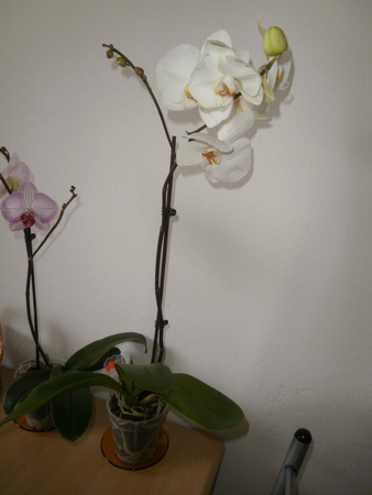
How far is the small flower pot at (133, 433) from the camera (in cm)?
72.4
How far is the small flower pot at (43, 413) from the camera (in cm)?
81.5
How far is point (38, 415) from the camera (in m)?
0.76
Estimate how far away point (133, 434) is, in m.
0.66
